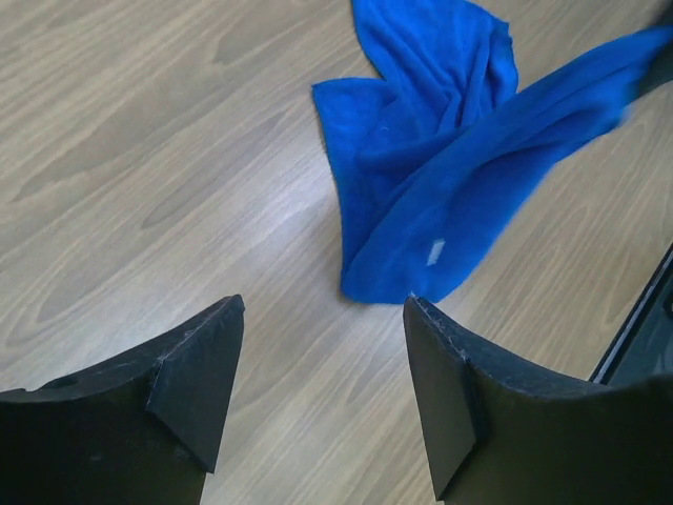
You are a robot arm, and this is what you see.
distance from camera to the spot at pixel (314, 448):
32.6 cm
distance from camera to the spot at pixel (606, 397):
4.1 cm
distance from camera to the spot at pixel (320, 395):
33.4 cm
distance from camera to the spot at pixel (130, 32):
33.7 cm
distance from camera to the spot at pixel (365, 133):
38.1 cm
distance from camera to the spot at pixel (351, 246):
35.6 cm
